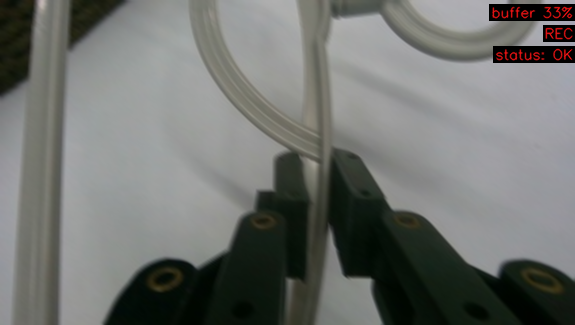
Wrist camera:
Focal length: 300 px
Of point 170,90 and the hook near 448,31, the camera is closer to the hook near 448,31.
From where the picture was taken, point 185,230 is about 17 cm away.
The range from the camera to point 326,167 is 9 cm.
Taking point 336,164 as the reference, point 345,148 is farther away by 9 cm.
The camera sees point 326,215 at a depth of 9 cm.
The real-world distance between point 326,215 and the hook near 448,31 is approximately 7 cm.
